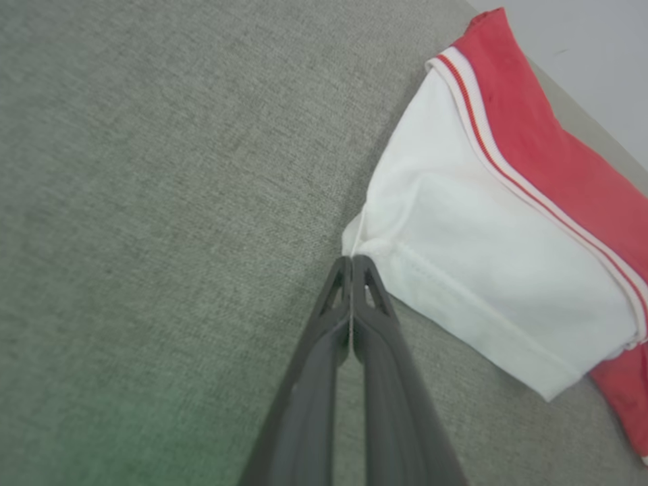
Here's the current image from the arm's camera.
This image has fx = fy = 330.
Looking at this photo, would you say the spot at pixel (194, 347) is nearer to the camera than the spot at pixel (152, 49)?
yes
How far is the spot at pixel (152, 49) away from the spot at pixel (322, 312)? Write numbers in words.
eleven centimetres
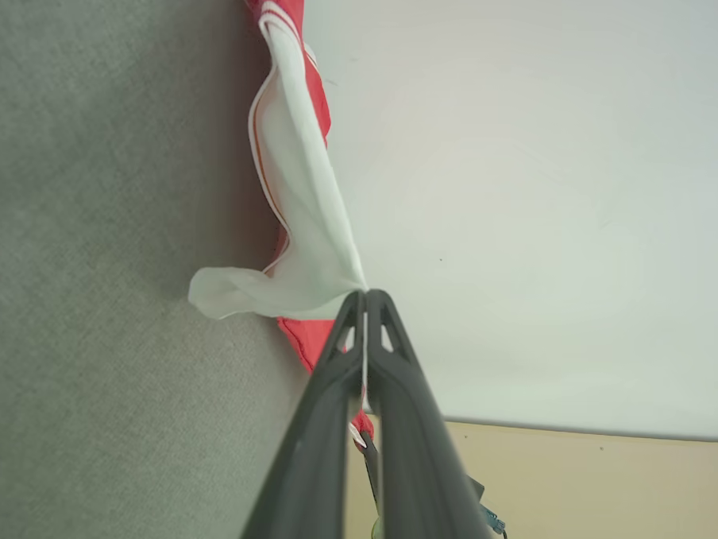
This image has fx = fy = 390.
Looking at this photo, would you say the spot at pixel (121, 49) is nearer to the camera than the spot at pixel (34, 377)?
no
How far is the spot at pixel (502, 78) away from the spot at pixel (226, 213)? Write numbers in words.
fifty centimetres
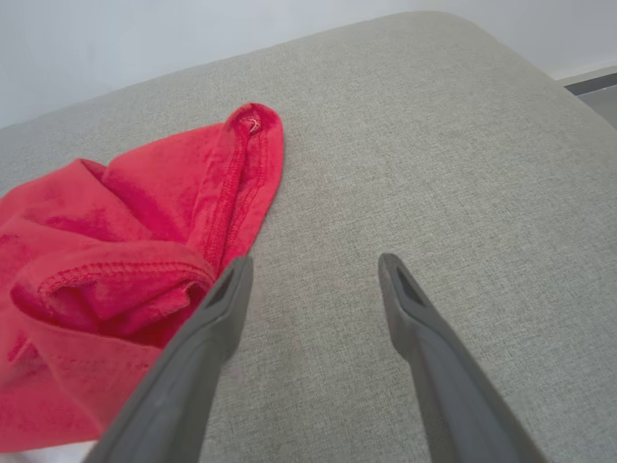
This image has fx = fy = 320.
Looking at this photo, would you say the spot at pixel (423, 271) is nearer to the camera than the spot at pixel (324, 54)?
yes
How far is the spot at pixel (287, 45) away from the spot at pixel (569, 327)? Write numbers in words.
thirty-seven centimetres
